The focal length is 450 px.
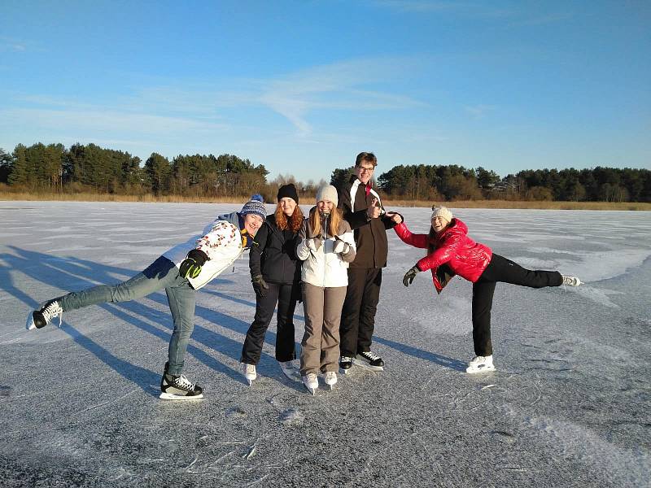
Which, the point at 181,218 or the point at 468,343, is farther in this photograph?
the point at 181,218

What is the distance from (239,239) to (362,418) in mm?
1474

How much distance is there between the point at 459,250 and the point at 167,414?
244 cm

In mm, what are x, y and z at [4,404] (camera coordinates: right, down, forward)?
(-2098, 1050, 2955)

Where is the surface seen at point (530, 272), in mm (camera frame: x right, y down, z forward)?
(1778, 251, 3928)

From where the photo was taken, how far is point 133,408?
2.96 metres

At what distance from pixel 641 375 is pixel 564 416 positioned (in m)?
1.21

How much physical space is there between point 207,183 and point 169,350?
209ft

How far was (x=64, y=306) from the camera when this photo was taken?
9.50 ft

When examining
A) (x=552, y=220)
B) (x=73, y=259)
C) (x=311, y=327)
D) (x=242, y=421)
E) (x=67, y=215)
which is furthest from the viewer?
(x=552, y=220)

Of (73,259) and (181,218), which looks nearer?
(73,259)

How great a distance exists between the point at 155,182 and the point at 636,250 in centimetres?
6420

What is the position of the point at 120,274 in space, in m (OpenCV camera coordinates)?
(-3.56, 0.53, 7.83)

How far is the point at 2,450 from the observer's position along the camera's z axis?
2426 millimetres

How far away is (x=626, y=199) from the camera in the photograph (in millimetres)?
66750

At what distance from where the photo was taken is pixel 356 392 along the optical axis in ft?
10.9

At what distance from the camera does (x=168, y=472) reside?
225 cm

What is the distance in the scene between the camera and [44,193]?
43.2m

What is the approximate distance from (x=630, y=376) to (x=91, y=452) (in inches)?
152

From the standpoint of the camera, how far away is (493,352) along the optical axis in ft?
13.6

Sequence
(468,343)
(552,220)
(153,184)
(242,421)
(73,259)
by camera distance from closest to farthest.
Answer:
(242,421)
(468,343)
(73,259)
(552,220)
(153,184)

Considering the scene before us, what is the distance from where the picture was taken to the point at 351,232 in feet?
11.4

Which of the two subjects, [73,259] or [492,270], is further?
[73,259]
